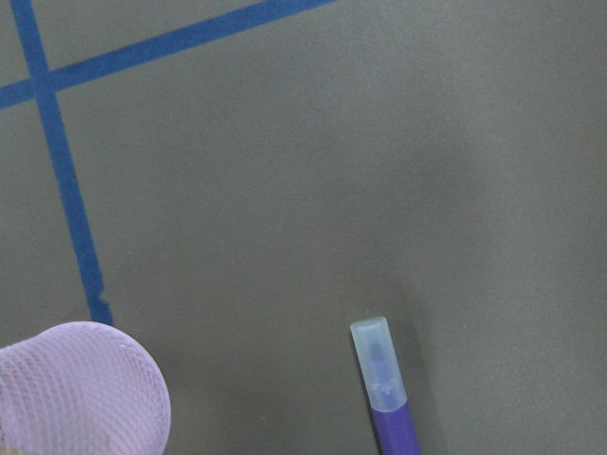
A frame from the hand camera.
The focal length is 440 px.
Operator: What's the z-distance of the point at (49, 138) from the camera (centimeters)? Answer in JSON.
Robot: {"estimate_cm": 20.6}
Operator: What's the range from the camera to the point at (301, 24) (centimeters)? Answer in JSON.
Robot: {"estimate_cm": 19.4}
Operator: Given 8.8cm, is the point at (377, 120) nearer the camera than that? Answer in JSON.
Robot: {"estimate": false}
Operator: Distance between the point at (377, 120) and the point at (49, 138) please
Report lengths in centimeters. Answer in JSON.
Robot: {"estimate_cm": 15.3}
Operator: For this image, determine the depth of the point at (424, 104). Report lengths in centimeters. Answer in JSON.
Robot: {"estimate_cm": 18.9}
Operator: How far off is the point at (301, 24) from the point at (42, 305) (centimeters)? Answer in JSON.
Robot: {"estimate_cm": 17.8}
